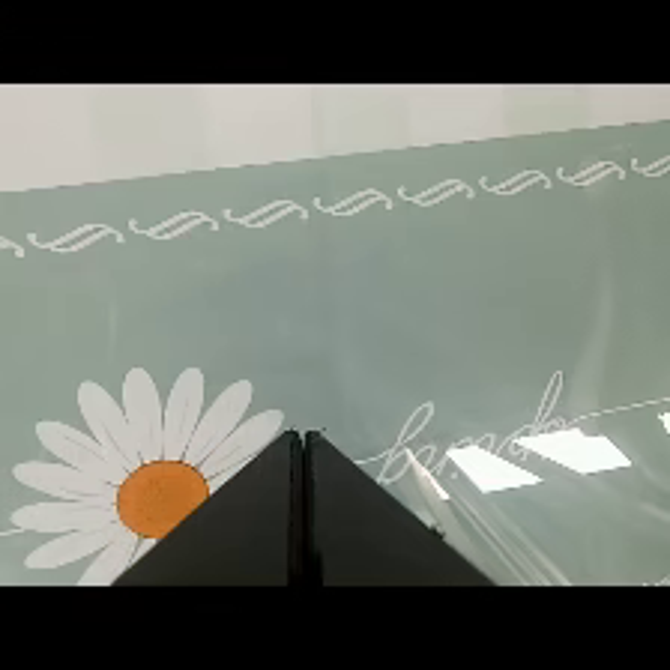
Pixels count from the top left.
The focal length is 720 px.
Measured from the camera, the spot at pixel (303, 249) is 11.1 inches away.
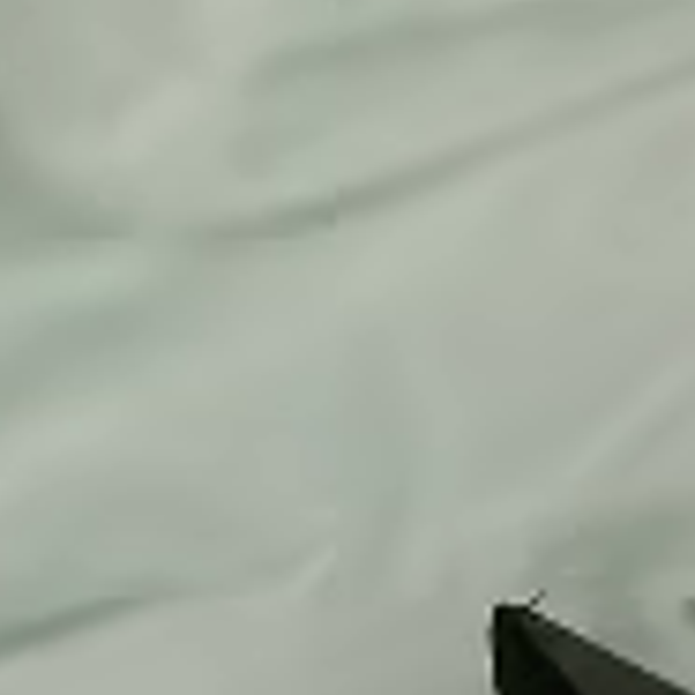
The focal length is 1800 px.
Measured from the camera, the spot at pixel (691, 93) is 10.9 inches away.
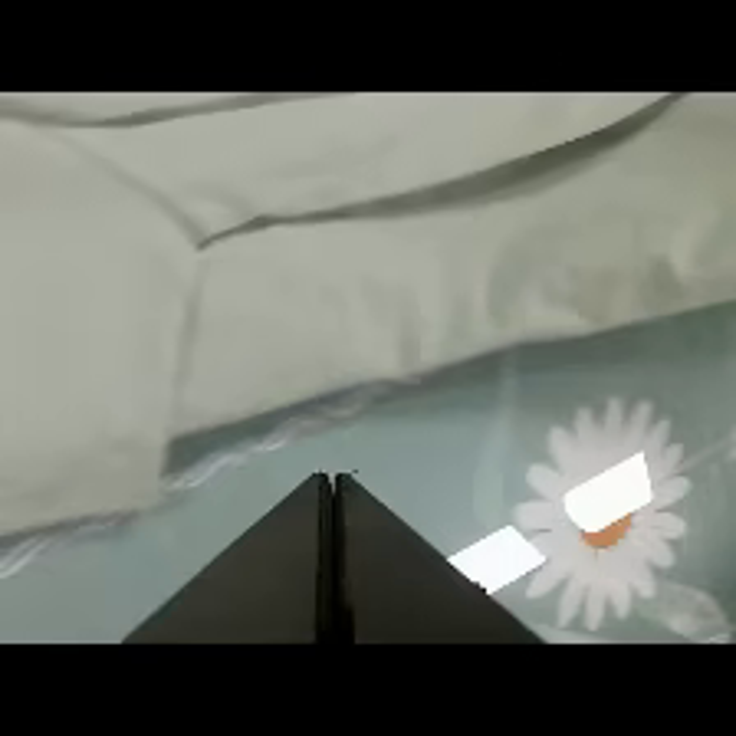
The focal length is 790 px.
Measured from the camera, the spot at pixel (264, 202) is 12.0 inches away.
